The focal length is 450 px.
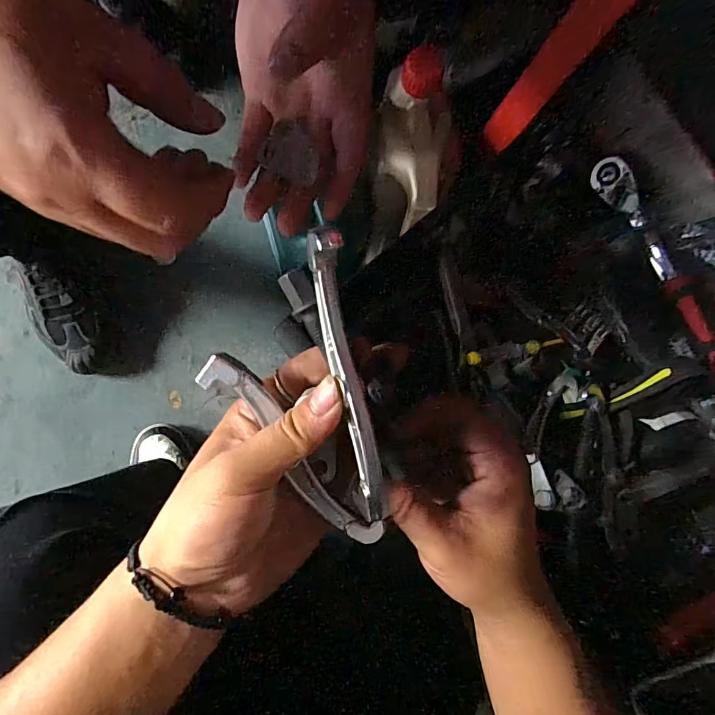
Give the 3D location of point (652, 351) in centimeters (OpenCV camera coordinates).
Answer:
(31.6, -0.4, 49.0)

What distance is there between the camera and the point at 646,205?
51.0cm

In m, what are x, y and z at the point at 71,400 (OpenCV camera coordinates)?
(-0.451, 0.071, 0.703)

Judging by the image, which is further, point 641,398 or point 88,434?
point 88,434

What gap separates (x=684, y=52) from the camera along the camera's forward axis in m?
0.441

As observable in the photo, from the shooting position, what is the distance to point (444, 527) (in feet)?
0.771

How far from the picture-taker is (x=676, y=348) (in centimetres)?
49.1

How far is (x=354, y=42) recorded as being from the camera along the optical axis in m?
0.290

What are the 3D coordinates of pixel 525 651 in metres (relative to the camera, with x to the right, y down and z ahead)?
(0.098, 0.173, 0.256)

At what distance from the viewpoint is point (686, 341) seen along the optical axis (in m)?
0.483

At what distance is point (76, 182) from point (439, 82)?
0.454m

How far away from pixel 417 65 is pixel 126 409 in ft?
2.051

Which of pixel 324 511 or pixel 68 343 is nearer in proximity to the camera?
pixel 324 511

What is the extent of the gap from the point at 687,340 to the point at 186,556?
52.3 cm

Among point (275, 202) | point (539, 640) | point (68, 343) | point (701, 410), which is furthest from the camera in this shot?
point (68, 343)

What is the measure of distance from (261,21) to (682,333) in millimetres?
482

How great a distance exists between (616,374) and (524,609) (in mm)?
336

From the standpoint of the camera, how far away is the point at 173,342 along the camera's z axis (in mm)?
719

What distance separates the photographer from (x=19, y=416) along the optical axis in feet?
2.265

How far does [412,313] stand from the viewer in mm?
504

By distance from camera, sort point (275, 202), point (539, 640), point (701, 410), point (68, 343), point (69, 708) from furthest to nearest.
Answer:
1. point (68, 343)
2. point (701, 410)
3. point (275, 202)
4. point (539, 640)
5. point (69, 708)

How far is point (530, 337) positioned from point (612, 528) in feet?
0.704

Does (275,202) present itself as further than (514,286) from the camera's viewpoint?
No
